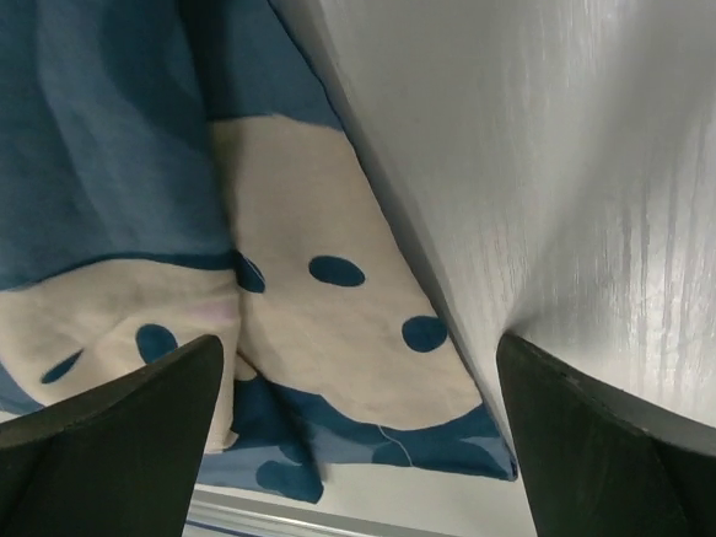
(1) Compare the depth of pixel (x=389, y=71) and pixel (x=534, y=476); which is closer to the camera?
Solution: pixel (x=389, y=71)
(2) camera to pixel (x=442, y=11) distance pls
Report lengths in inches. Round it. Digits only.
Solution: 3
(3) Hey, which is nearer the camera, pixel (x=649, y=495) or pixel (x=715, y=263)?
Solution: pixel (x=649, y=495)
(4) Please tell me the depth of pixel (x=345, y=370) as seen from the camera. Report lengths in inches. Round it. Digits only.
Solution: 7
